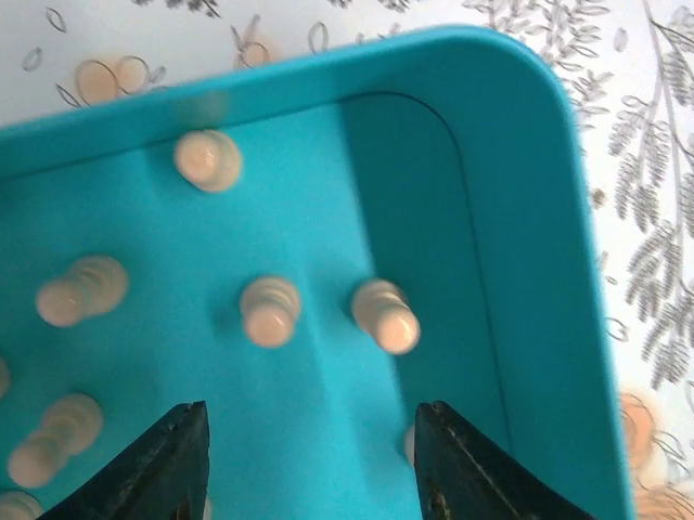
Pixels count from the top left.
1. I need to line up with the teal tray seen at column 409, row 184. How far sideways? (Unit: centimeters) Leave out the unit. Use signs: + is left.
-2.8
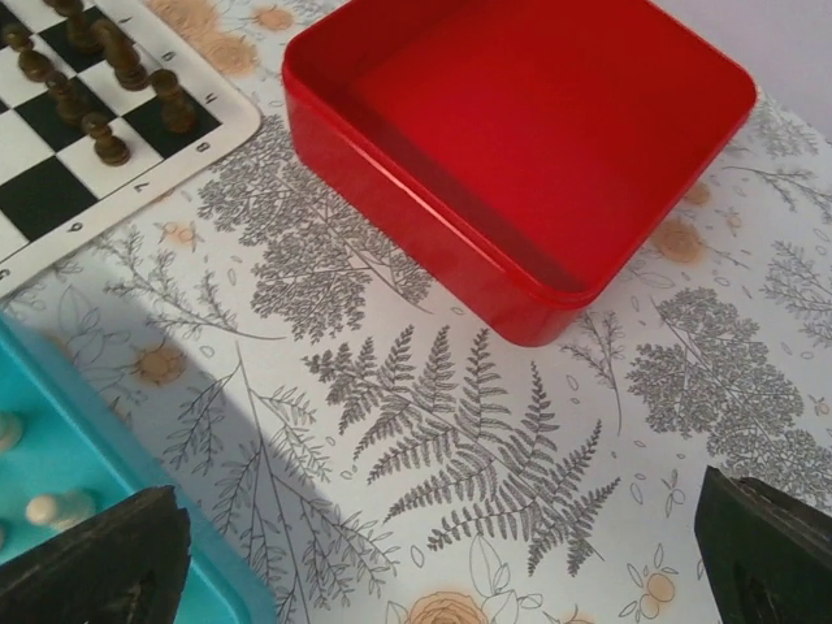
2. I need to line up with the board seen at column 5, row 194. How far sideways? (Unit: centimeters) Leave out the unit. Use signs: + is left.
22.2
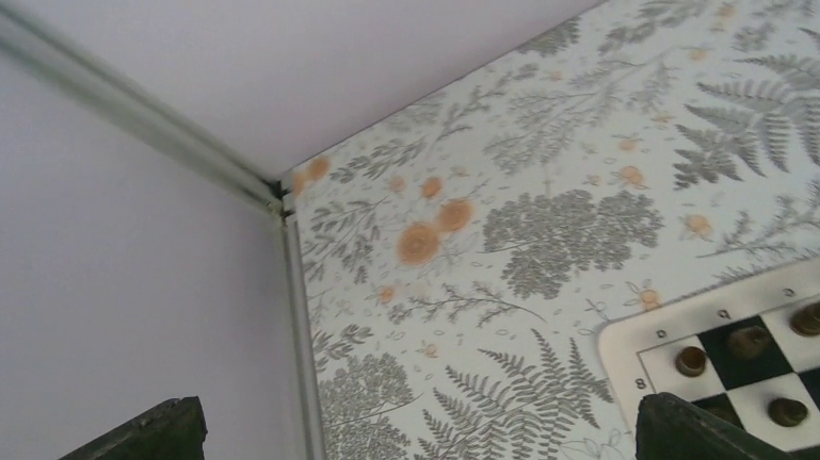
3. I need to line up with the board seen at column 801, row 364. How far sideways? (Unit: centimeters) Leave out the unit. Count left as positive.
-22.2
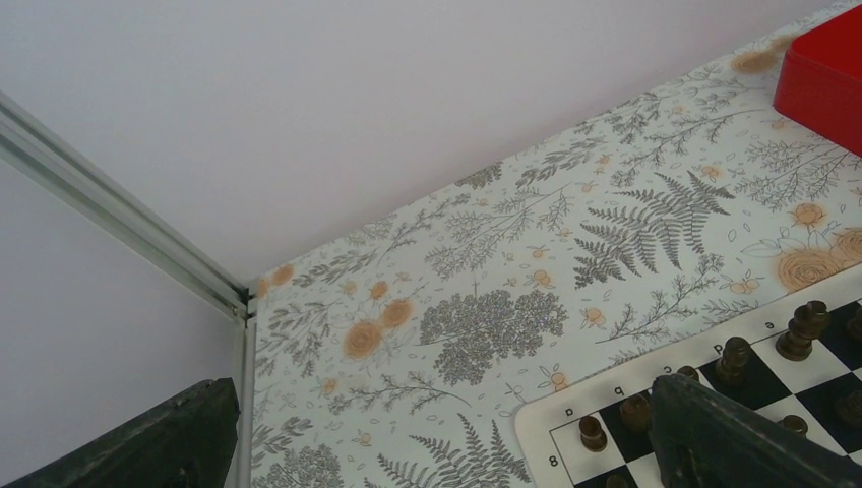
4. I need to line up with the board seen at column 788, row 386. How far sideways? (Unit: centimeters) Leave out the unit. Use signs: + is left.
-22.1
